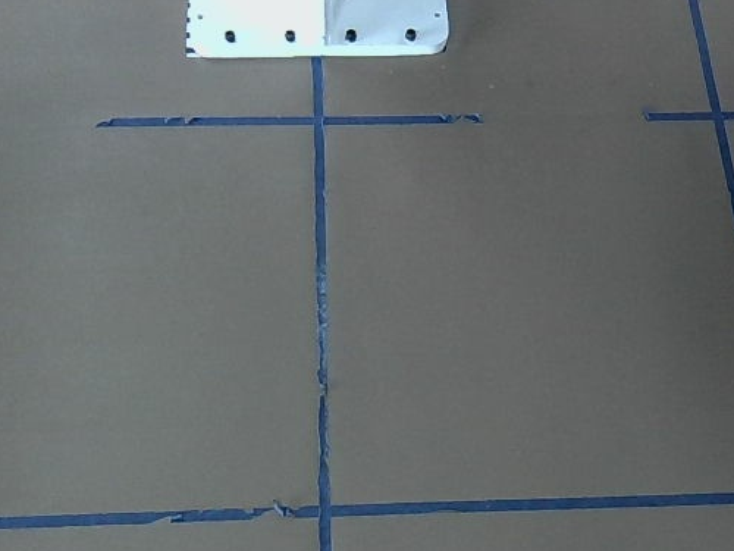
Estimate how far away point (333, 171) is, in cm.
97.2
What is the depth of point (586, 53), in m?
1.05
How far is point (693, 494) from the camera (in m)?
0.85
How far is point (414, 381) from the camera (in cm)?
88.9
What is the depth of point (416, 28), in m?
1.03
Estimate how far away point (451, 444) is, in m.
0.87
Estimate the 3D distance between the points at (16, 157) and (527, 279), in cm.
49.7
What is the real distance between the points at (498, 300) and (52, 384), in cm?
39.9
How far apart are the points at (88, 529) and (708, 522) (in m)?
0.51
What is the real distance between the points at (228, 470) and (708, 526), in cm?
40.3
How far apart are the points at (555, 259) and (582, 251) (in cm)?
2.8
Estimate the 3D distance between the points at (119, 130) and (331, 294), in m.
0.27
